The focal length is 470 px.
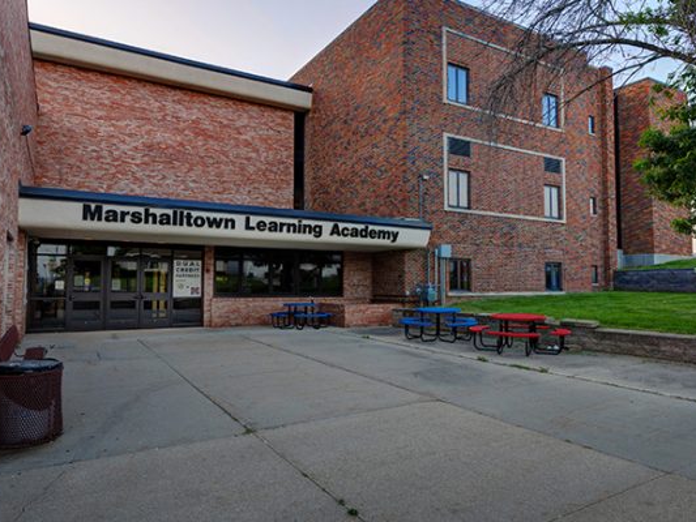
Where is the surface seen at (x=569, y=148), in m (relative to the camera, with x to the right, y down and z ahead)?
(10.65, -5.43, 22.94)

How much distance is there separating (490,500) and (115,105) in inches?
725

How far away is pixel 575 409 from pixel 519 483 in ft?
8.87

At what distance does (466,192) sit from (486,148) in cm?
202

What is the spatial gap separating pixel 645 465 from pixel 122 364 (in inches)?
334

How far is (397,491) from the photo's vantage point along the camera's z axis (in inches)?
146

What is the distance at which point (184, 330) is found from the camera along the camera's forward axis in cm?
1482

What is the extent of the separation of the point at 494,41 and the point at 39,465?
20.0m

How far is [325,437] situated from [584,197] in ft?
74.5

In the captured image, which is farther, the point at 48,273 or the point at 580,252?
the point at 580,252

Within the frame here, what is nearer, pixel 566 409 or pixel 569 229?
pixel 566 409

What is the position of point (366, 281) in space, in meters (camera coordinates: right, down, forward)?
(0.74, 0.82, 19.18)

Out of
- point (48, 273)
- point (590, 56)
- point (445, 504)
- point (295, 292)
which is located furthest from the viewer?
point (295, 292)

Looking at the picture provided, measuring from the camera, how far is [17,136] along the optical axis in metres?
9.28

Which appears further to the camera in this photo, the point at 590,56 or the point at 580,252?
the point at 580,252

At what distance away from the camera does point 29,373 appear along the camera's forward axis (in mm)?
4590

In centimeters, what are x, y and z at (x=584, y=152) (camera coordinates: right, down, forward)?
(1171, -541, 2371)

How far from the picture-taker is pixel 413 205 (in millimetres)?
17592

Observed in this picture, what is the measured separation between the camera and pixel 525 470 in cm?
414

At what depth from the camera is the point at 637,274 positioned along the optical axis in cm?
2415

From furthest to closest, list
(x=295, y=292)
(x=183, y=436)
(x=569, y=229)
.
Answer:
(x=569, y=229)
(x=295, y=292)
(x=183, y=436)

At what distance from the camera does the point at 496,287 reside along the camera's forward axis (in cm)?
1980

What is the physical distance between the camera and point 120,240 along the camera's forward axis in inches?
577
